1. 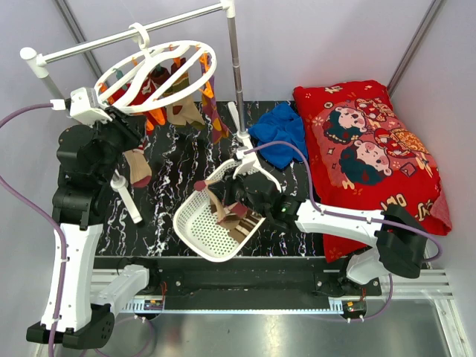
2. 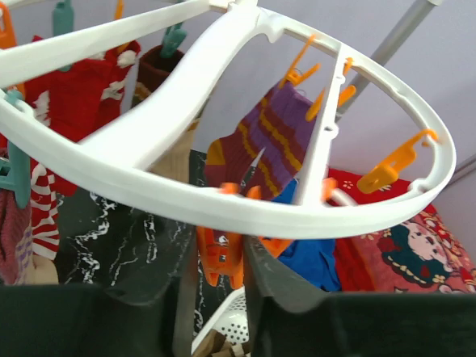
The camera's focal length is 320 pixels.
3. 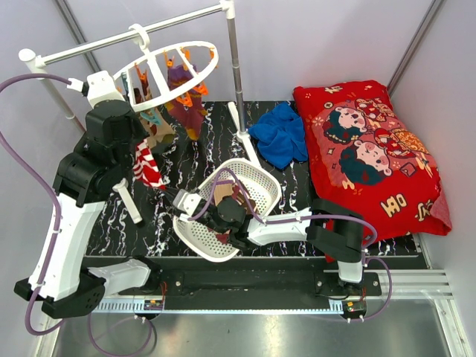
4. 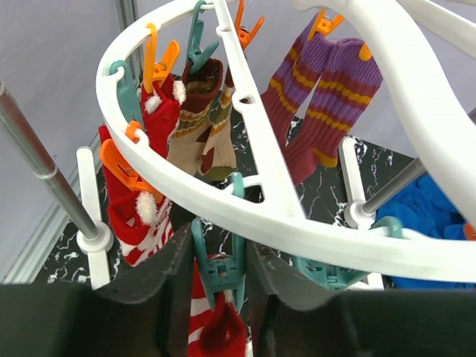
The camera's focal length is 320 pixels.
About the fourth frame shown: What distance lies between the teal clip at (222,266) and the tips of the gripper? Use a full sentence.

The teal clip at (222,266) lies roughly 1.5 cm from the fingertips.

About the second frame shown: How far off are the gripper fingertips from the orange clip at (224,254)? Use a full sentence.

The straight-line distance between the gripper tips and the orange clip at (224,254) is 0.9 cm.

